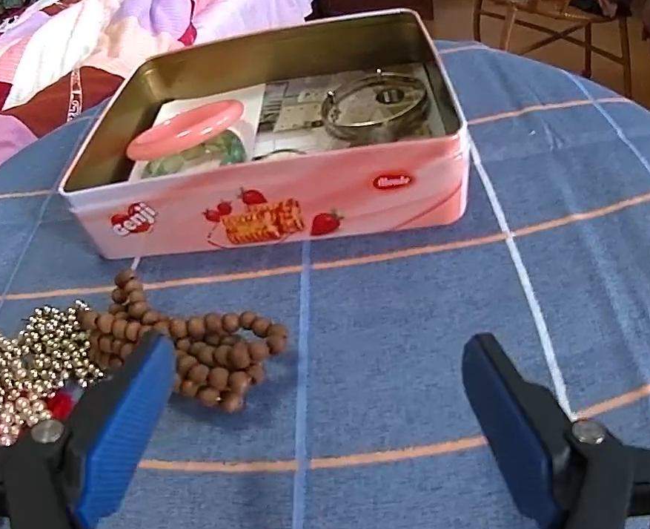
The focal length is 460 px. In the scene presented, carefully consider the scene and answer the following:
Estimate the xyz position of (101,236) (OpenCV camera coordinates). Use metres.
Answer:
(-0.114, -0.013, 0.212)

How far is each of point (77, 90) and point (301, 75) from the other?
1.566 ft

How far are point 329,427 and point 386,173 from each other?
10.1 centimetres

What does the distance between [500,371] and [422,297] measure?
3.56 inches

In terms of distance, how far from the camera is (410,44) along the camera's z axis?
275mm

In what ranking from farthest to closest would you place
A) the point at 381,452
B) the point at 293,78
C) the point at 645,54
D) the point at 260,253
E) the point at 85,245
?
1. the point at 645,54
2. the point at 293,78
3. the point at 85,245
4. the point at 260,253
5. the point at 381,452

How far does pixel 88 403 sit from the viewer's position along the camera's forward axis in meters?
0.080

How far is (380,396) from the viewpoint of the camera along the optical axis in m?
0.156

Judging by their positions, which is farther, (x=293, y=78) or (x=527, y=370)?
(x=293, y=78)

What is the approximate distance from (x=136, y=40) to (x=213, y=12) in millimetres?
390

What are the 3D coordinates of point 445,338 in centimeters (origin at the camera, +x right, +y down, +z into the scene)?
(4.5, 2.8, 16.6)

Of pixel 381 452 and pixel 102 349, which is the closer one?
pixel 381 452

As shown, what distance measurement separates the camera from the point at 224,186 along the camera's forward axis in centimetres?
18.9

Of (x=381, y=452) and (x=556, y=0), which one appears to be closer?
(x=381, y=452)

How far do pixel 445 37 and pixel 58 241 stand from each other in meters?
1.851

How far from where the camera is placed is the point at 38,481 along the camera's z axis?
0.058 metres

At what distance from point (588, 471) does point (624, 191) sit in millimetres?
178

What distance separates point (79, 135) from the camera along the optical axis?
0.312 meters

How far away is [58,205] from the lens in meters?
0.264

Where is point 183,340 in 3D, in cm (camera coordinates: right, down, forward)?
(-5.2, 2.9, 16.2)

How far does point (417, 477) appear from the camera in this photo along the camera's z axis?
0.133 meters

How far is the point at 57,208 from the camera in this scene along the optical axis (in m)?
0.262

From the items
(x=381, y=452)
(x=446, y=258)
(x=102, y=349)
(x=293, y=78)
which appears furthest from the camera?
(x=293, y=78)
